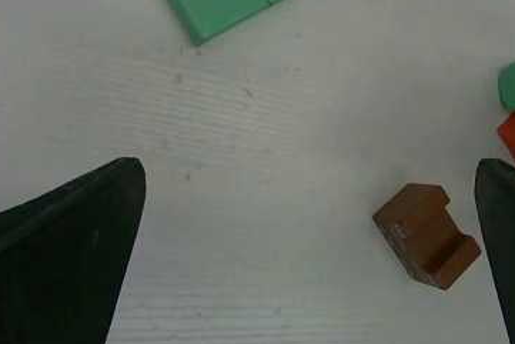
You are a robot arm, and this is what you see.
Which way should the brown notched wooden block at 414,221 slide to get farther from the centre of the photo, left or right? Right
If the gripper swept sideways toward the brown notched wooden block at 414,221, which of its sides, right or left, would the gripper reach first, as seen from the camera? Left
